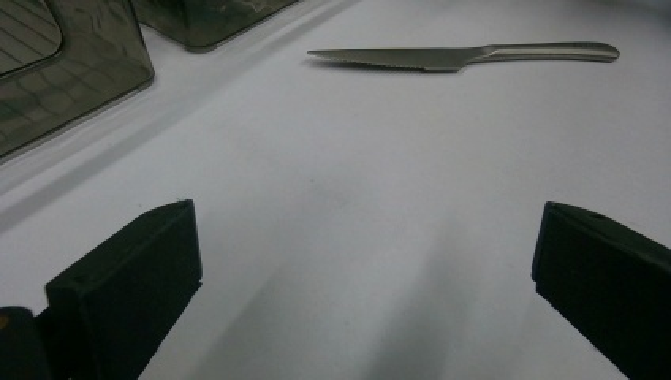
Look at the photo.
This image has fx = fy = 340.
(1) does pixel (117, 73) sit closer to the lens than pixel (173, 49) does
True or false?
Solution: true
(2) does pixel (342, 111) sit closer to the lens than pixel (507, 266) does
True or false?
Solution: false
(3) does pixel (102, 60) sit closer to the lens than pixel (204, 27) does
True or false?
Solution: true
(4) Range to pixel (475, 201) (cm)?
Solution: 15.7 cm
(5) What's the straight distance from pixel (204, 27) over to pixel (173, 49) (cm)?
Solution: 2.4 cm
